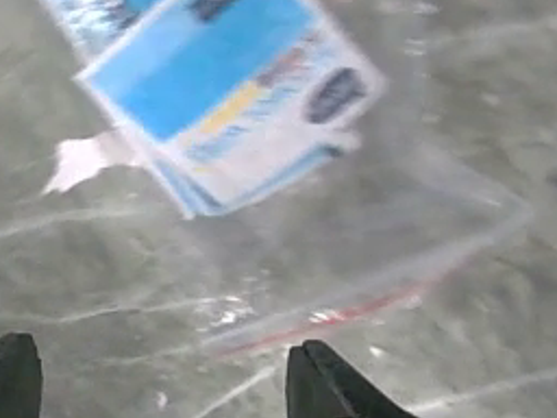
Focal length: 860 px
If you stretched a string from the point at (547, 292) straight to the point at (203, 275), how long would it be?
9.7 cm

If you stretched a string from the point at (98, 42) straight to the point at (281, 16), how long would it be?
4.2 cm

If you stretched a string from the point at (340, 186) straight to the point at (401, 284), how long would it be?
3.5 cm

please estimate depth for the point at (281, 16)
19.8 cm

